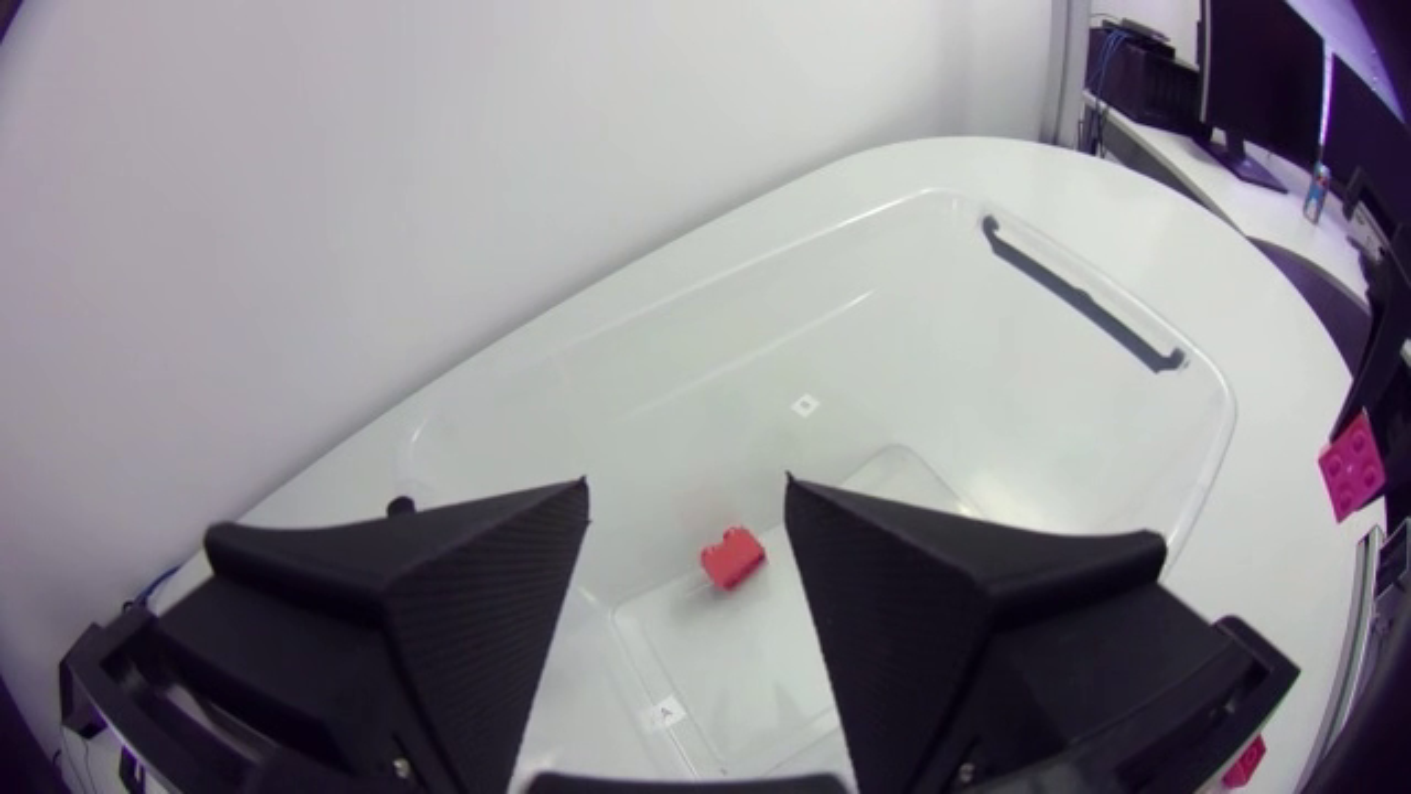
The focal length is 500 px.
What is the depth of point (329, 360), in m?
0.38
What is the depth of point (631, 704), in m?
0.23
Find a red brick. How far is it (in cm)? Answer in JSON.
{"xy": [733, 559], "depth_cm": 25.3}
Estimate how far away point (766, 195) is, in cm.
60.0
